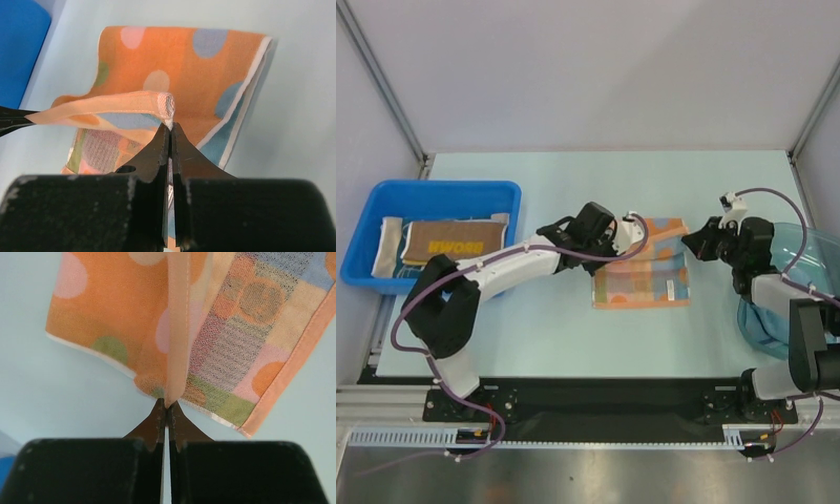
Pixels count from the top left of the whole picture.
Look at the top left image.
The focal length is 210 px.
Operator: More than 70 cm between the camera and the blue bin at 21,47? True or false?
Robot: false
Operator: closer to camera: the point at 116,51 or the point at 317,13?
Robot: point at 317,13
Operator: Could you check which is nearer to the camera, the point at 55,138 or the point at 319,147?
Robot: point at 319,147
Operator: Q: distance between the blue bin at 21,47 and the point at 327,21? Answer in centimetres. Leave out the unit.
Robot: 52.9
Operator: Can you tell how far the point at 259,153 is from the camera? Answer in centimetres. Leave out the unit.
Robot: 21.9
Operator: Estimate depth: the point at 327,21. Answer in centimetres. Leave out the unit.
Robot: 22.9
